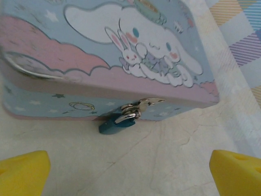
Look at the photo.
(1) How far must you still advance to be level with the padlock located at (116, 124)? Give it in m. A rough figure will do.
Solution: 0.04 meters forward.
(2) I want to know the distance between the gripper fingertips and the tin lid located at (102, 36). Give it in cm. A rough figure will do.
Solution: I'd put it at 7 centimeters.
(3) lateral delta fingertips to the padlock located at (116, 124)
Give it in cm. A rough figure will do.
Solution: My estimate is 1 centimeter to the left.
